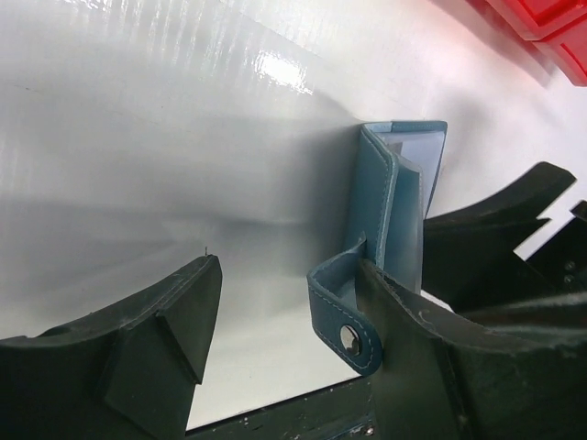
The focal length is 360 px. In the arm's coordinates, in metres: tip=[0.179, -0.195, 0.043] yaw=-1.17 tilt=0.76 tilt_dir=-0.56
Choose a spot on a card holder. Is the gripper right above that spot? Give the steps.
Card holder: pixel (393, 206)
Spot straight below the gripper: (286, 262)
Gap right in the image ≈ 0.039 m
Gap up in the image ≈ 0.023 m
Image right, in the arm's axes = (cos(yaw), sin(yaw)) = (cos(-1.17), sin(-1.17)) = (0.390, -0.921)
Image up, in the arm's axes = (-sin(yaw), cos(yaw)) = (0.921, 0.390)
Move = gap right * image right + gap up * image up = 0.039 * (0.390, -0.921) + 0.023 * (0.921, 0.390) = (0.036, -0.027) m
Goal = tip + move = (0.179, -0.195) + (0.036, -0.027) = (0.215, -0.222) m
Distance to move = sqrt(0.036^2 + (-0.027)^2) = 0.045 m
Lined up (within 0.02 m)? 0.045 >= 0.02, so no
